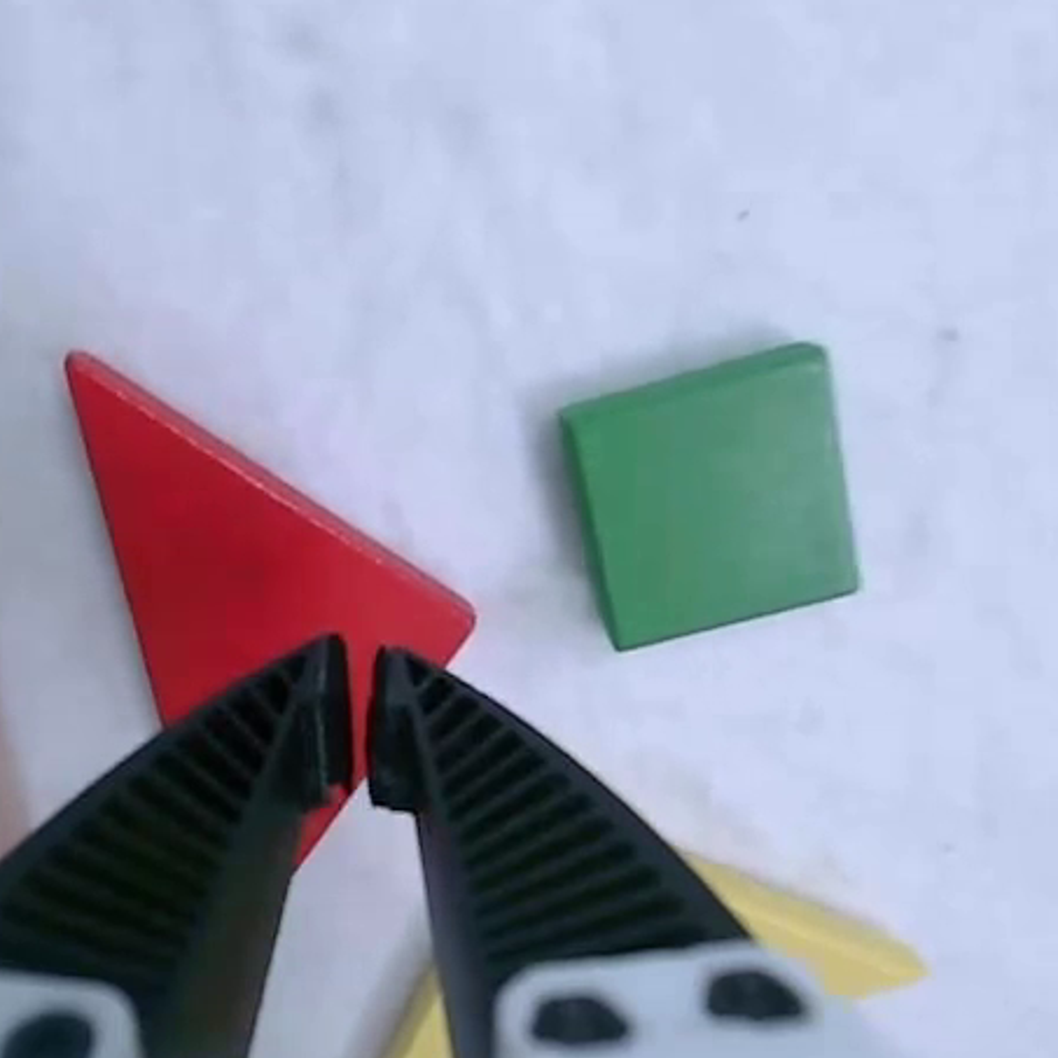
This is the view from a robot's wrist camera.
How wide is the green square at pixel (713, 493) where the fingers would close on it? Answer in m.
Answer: ~0.036 metres
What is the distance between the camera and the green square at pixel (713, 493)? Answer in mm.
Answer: ~144 millimetres
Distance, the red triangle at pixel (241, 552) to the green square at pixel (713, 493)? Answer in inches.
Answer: ~2.6 inches
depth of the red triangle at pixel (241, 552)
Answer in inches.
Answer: ~5.9 inches
